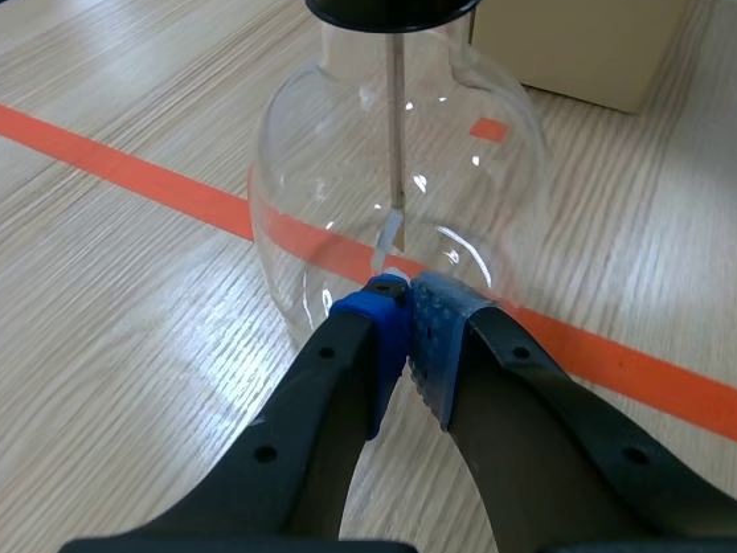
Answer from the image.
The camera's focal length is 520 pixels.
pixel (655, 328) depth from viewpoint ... 19 centimetres
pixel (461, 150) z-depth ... 13 centimetres
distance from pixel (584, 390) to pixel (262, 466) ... 6 centimetres
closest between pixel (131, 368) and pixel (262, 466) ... pixel (262, 466)
